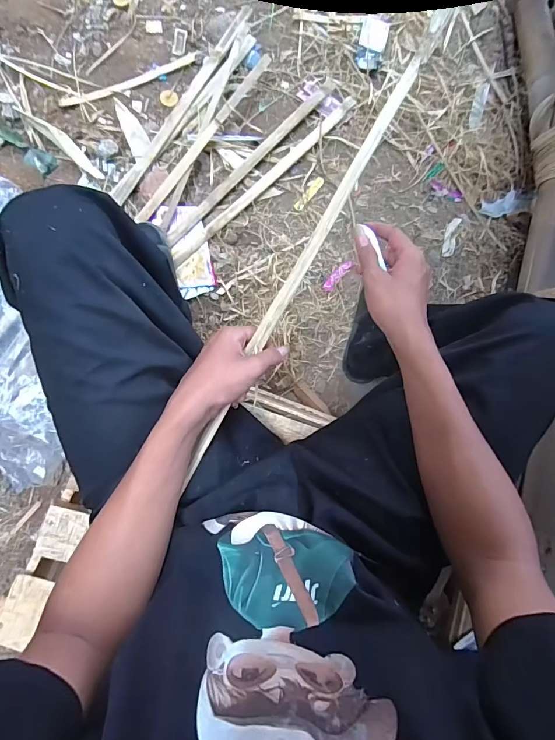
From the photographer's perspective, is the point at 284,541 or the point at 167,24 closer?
the point at 284,541

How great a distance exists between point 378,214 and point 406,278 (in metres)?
0.570

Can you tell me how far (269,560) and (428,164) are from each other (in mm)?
920

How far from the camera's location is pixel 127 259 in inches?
14.15

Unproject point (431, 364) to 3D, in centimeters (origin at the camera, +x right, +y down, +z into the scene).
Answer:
(14.9, -0.5, 37.1)

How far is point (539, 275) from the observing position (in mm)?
646

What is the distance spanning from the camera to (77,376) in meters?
0.340

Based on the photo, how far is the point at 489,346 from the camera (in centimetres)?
41.3

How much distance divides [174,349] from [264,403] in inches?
7.48

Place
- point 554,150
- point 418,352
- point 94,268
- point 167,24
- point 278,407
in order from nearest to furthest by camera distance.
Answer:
point 94,268, point 418,352, point 278,407, point 554,150, point 167,24

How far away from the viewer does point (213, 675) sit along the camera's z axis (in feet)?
0.804

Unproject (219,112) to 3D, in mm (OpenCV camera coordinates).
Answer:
(-118, -524, 781)

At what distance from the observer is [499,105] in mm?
895

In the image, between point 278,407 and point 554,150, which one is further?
point 554,150

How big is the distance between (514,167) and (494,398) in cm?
76.8

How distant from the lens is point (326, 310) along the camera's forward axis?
85.7 centimetres

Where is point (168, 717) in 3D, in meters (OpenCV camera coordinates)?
(-0.058, 0.185, 0.204)

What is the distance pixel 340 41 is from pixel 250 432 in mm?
909

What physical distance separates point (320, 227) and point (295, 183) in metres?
0.495

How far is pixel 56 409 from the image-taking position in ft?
1.209

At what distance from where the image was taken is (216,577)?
316 mm

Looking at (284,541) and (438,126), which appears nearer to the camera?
(284,541)

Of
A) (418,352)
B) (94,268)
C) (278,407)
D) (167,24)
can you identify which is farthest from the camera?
(167,24)
